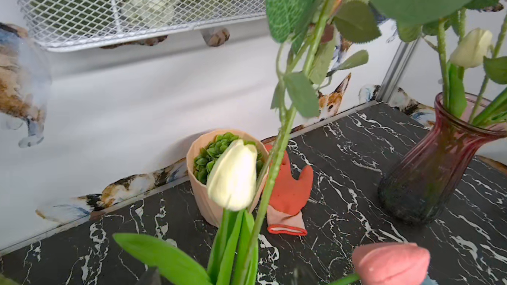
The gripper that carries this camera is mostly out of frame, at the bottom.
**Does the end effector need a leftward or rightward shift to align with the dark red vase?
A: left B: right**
B

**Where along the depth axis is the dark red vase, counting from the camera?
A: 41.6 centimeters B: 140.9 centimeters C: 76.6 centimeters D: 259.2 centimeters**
A

